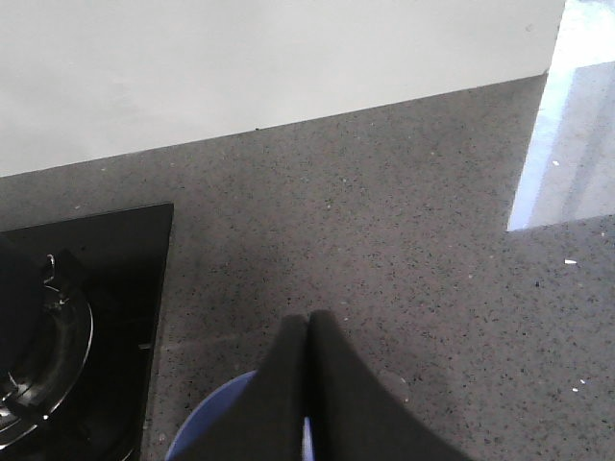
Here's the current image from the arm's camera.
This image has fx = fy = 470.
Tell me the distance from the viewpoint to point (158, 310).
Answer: approx. 0.467 m
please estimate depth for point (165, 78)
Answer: approx. 0.543 m
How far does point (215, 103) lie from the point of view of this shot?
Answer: approx. 0.575 m
